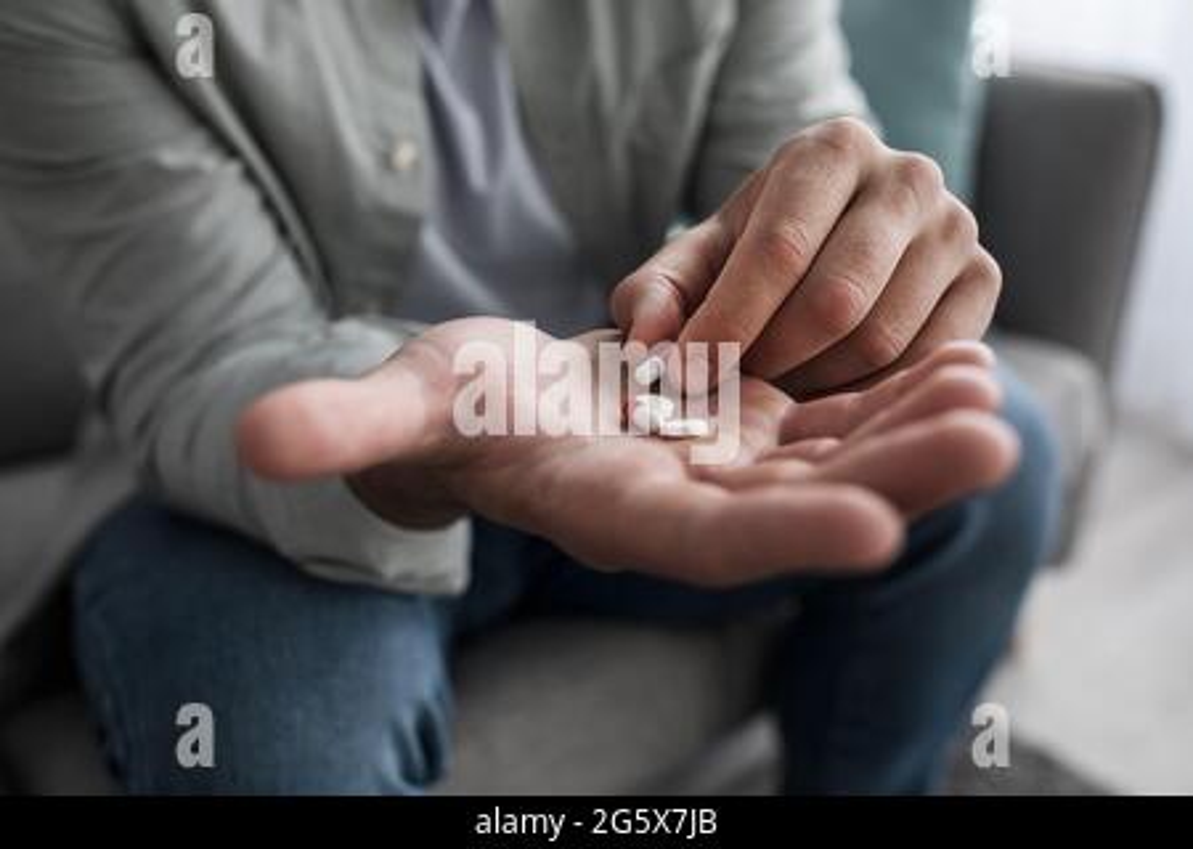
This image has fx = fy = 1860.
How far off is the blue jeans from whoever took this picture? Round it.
78 cm
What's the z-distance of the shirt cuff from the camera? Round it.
75 cm
